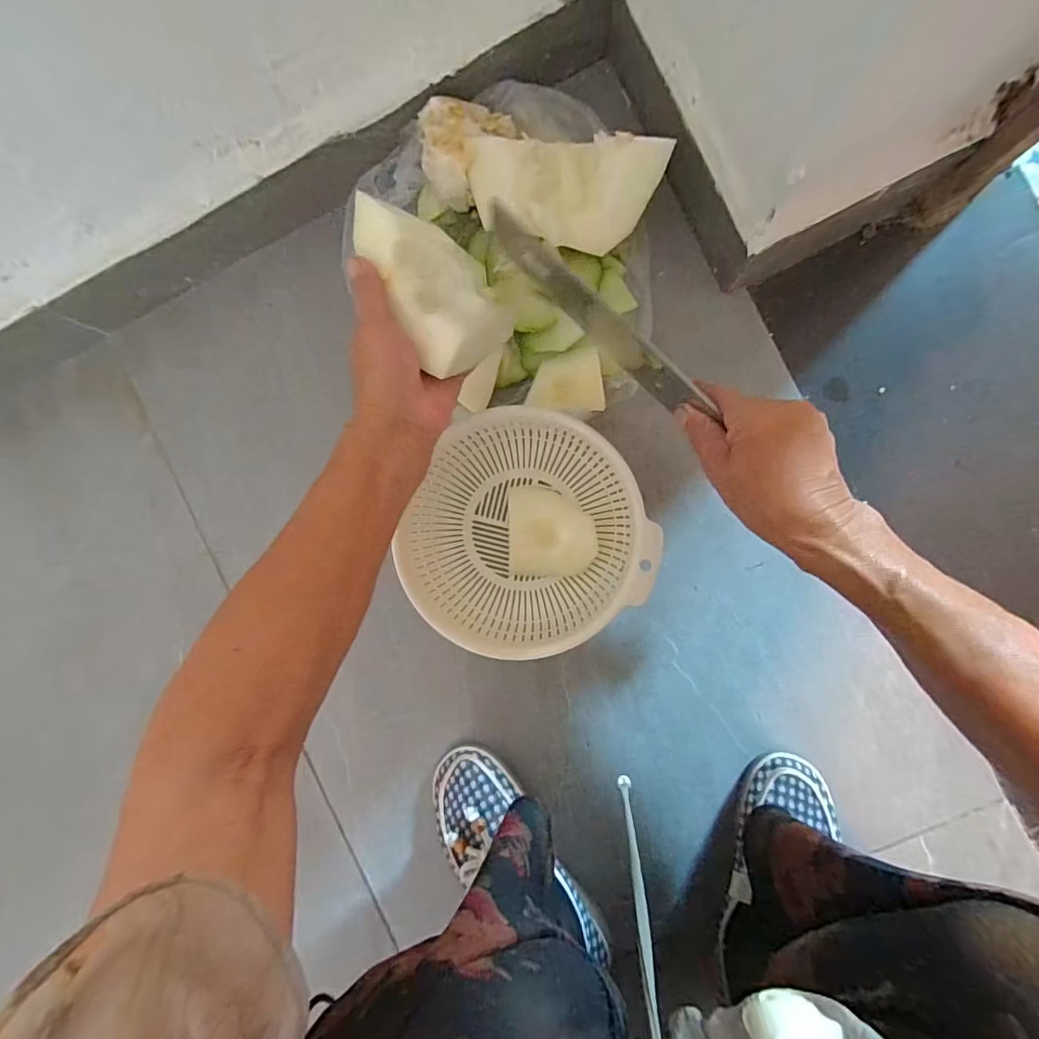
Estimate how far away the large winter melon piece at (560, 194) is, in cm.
42.4
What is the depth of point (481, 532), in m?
0.42
